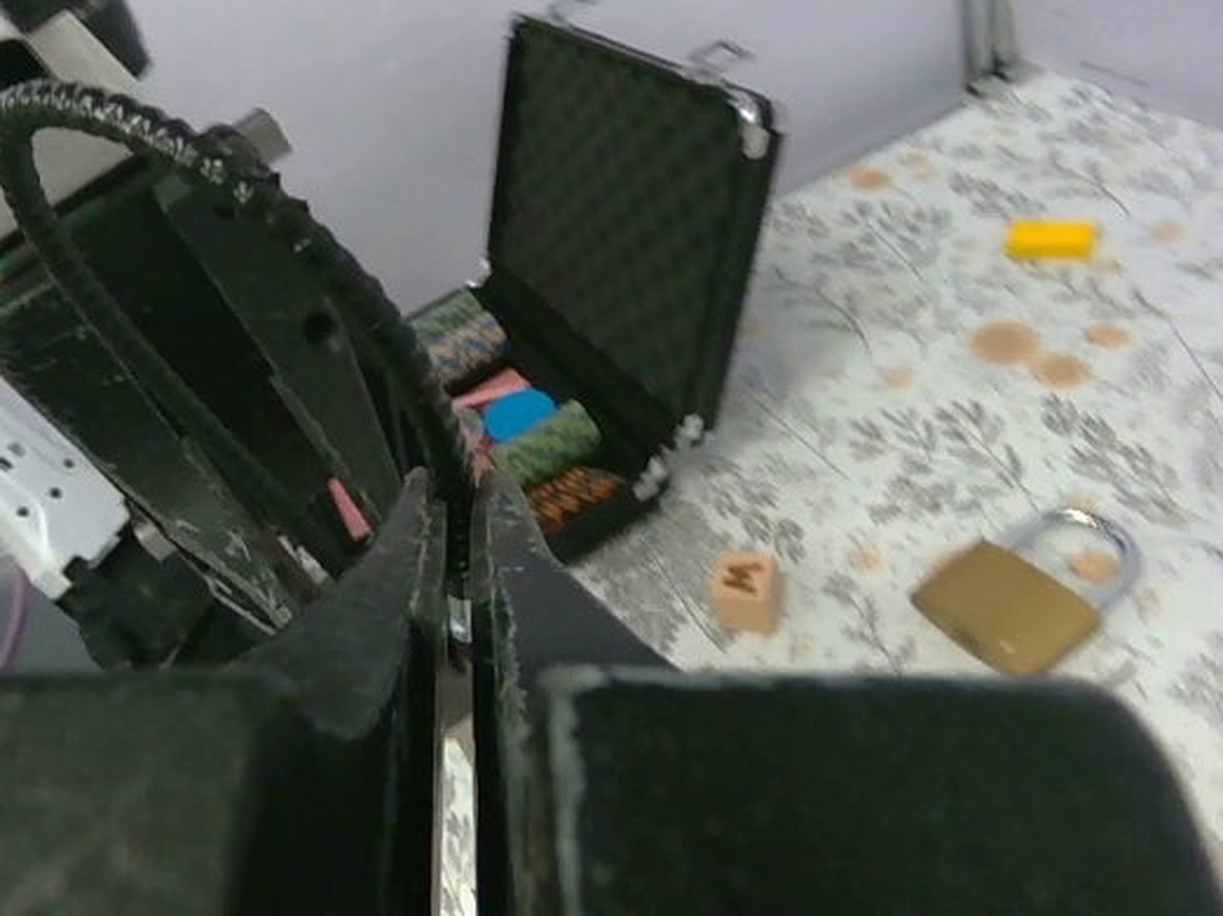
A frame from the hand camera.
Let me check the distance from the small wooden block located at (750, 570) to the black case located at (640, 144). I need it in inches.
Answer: 10.4
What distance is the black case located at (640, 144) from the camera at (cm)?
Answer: 62.2
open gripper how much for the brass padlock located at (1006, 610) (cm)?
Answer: 5.8
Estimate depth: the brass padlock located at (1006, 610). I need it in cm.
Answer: 47.5
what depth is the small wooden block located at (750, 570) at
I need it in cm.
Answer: 52.8
